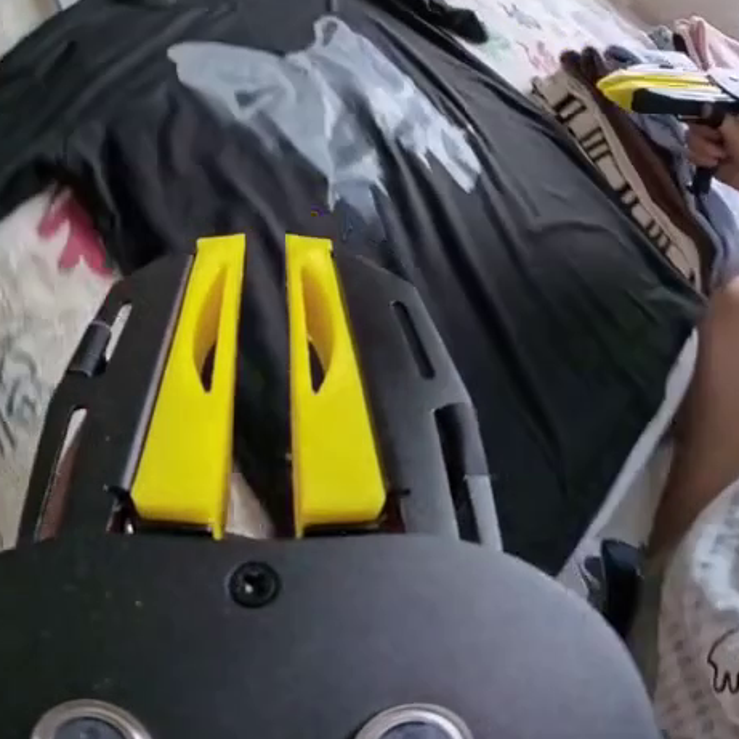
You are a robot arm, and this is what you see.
As far as I can tell, the spot at pixel (510, 247) is 343 millimeters from the camera.
Taking depth into account, the spot at pixel (577, 305) and the spot at pixel (661, 358) are 112 millimeters apart.
The range from the camera to the spot at pixel (186, 84) is 278 millimeters.
The camera is separated from the spot at pixel (80, 476) by 63 millimeters.
